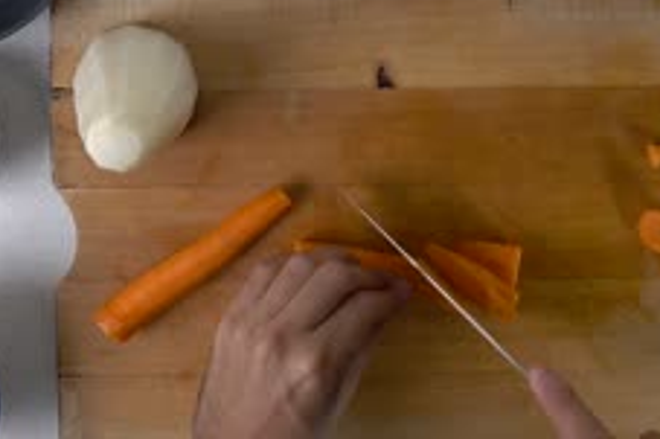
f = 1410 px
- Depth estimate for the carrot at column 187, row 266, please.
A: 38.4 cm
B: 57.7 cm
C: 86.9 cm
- C
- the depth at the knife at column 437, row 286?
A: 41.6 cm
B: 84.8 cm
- B
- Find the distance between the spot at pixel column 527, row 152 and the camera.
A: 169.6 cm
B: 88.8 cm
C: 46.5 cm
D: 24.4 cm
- B
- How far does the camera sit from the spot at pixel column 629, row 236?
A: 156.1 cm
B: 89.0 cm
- B
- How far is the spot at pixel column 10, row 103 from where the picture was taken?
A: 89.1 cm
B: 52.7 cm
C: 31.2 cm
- A
